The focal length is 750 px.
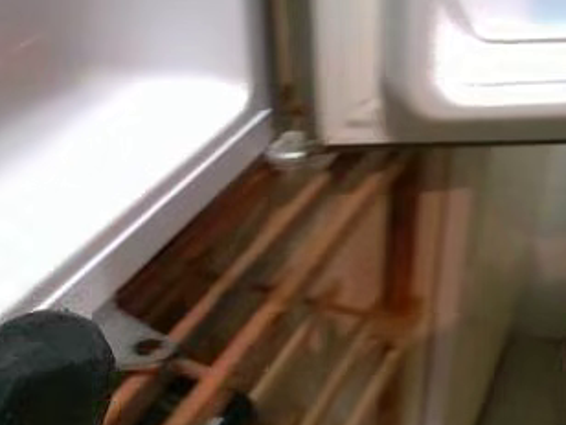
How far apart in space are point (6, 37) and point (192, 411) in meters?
0.28

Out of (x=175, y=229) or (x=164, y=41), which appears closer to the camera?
(x=175, y=229)

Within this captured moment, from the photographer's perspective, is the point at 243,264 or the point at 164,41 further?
the point at 164,41

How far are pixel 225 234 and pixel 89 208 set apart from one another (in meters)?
0.08

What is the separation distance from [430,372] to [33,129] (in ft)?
1.43

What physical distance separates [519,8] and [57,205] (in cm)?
22.9

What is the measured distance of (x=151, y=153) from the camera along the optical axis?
0.37 meters

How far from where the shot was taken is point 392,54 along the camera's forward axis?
14.97 inches

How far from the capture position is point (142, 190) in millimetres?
344

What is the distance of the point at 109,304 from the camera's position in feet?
1.06

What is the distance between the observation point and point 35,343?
3.22 inches

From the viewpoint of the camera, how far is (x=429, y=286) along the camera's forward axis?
622 mm

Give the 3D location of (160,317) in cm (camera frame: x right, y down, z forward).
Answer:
(-5.4, 4.7, 33.0)

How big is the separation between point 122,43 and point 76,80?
34mm

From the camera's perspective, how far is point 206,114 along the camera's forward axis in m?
0.41

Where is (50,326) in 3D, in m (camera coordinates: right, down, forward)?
(-0.028, 0.014, 0.088)

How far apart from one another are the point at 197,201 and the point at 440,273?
29.7 cm

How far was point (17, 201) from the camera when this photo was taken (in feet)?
1.11

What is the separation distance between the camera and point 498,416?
99.8 cm

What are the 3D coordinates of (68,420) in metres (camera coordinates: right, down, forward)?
(-0.025, 0.024, 0.084)

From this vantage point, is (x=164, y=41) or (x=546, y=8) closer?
(x=546, y=8)
